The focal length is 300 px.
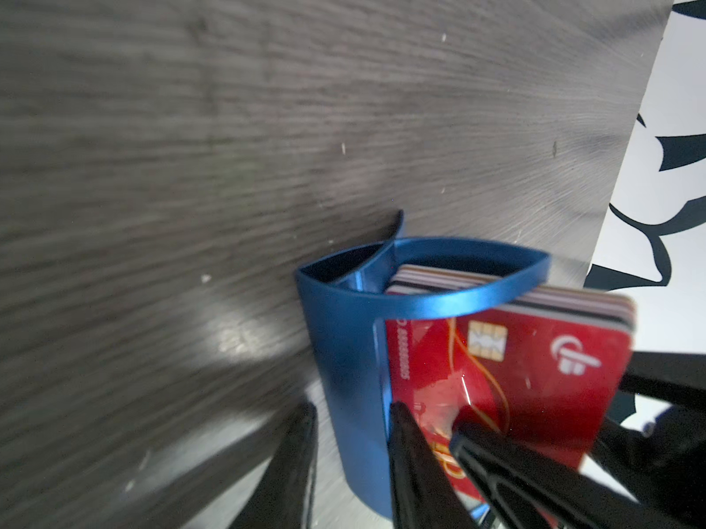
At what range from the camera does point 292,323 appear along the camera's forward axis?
0.084 m

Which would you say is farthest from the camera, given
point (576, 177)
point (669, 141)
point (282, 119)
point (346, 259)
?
point (669, 141)

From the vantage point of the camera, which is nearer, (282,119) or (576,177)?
(282,119)

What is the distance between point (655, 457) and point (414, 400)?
0.287 ft

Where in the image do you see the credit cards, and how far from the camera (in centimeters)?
(524,367), 7.6 centimeters

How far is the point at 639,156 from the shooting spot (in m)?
0.429

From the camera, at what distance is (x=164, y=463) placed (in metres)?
0.069

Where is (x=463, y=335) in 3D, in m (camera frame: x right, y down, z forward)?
(0.028, 0.017, 0.077)

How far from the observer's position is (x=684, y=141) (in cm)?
39.7

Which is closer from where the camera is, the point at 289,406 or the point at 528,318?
the point at 528,318

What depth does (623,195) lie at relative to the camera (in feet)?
1.486

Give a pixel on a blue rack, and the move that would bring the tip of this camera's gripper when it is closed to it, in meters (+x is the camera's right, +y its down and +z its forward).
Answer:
[342, 356], offset (0.000, -0.025, -0.014)

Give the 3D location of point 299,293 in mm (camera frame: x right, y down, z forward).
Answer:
(-15, 7, 81)

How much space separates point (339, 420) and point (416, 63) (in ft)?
0.350

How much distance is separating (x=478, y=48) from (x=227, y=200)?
10.3cm

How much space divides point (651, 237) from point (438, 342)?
0.556 meters

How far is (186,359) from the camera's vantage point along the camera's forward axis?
0.065 meters

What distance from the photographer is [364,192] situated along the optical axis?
0.287 ft

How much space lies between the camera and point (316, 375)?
97 mm
